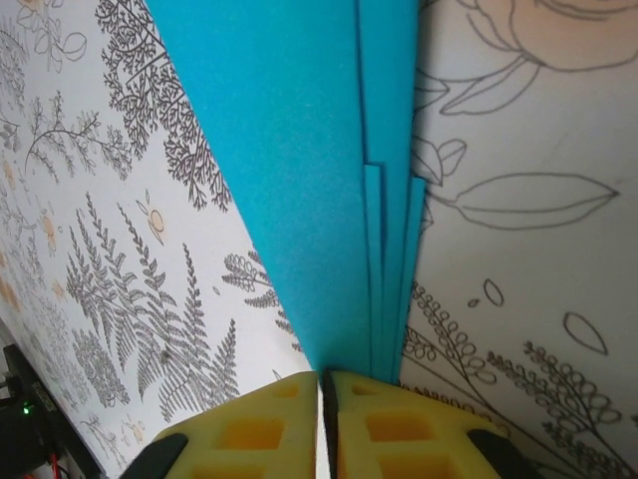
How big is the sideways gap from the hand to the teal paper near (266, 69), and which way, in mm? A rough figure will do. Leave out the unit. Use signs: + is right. -11
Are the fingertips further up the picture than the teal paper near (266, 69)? no
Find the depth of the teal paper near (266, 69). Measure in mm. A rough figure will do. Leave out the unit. 66
